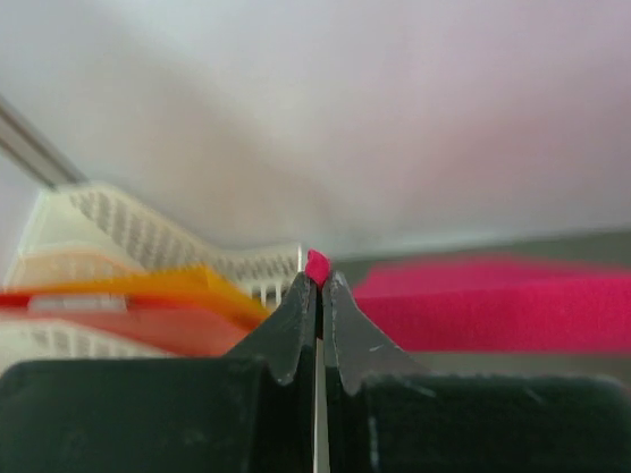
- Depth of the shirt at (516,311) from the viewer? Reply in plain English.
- 175mm.
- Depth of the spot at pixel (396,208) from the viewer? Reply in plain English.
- 574mm.
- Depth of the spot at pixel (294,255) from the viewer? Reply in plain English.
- 602mm.
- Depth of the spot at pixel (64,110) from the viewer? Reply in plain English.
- 434mm.
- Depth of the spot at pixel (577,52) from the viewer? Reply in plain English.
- 378mm.
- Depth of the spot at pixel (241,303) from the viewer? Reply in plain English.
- 386mm.
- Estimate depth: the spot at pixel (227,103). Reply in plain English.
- It's about 428mm away.
